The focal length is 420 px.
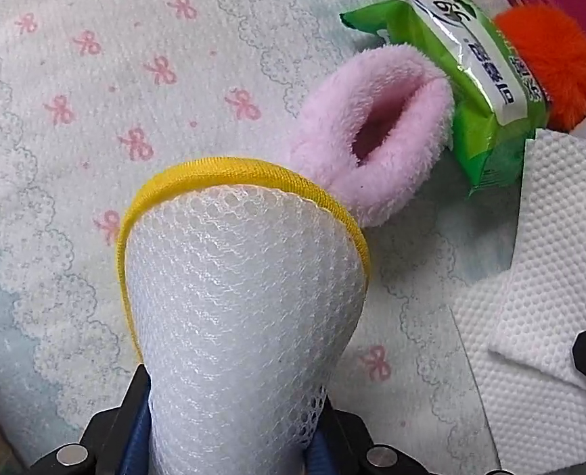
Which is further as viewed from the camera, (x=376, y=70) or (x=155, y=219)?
(x=376, y=70)

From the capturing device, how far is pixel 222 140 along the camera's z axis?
0.169m

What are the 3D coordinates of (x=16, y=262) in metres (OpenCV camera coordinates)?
(-0.113, 0.009, 0.145)

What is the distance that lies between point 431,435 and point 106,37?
23.7cm

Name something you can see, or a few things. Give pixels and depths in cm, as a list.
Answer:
- bedspread (26, 63): 15.7 cm
- pink fuzzy cuff (377, 130): 13.9 cm
- green wipes pack (486, 83): 14.1 cm

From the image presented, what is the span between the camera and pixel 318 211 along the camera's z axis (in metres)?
0.083

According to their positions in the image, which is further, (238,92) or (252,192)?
(238,92)

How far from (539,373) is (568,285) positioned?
0.135ft

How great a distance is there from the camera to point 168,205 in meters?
0.080

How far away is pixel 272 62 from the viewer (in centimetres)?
18.0

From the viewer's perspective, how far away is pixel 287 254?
0.080m

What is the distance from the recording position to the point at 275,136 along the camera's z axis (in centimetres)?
17.4

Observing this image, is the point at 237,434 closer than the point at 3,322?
Yes

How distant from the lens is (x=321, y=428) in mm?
88

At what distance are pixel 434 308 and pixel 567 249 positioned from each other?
65 millimetres

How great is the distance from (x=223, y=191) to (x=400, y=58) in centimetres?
9.9

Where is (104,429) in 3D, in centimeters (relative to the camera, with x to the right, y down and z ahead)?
(-4.1, 4.2, 7.8)

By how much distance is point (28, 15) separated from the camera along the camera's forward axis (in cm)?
16.0
